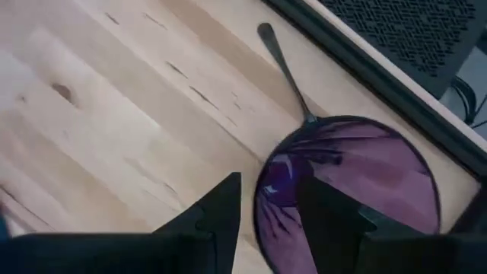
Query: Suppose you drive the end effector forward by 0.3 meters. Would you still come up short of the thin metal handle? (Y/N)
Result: N
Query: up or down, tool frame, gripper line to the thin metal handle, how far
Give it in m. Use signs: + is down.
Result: -0.073
